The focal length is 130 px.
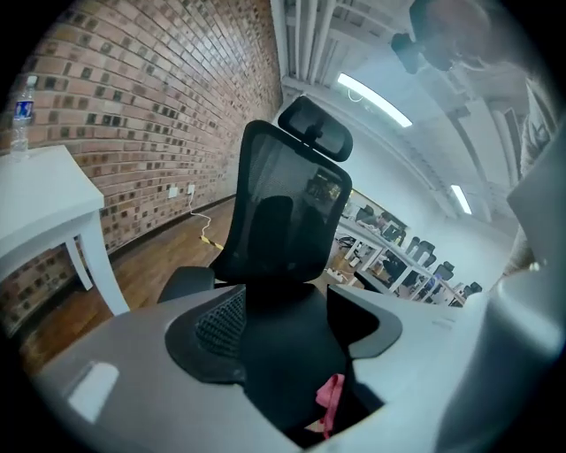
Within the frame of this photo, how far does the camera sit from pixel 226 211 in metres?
1.901

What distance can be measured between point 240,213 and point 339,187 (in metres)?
0.428

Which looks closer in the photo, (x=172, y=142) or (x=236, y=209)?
(x=236, y=209)

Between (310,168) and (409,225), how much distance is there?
451.7 centimetres

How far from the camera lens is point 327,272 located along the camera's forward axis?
1.669m

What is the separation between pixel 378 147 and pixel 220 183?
3.311 meters

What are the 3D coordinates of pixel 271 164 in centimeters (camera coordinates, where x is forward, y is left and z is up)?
(41.9, 4.2, 19.3)

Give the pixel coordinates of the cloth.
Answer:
(330, 399)

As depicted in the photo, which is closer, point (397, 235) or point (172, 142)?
point (172, 142)

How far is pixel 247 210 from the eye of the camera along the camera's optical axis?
39.6cm

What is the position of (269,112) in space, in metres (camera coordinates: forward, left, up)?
(2.016, 0.280, 1.991)

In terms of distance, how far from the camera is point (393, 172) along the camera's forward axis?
2.609 meters

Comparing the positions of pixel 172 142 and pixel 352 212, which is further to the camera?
pixel 352 212

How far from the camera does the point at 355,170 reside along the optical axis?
273.5 cm

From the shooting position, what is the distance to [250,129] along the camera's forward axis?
0.362m

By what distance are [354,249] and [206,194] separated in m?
2.597

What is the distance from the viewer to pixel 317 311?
0.462m

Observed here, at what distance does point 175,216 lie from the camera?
1.098 m
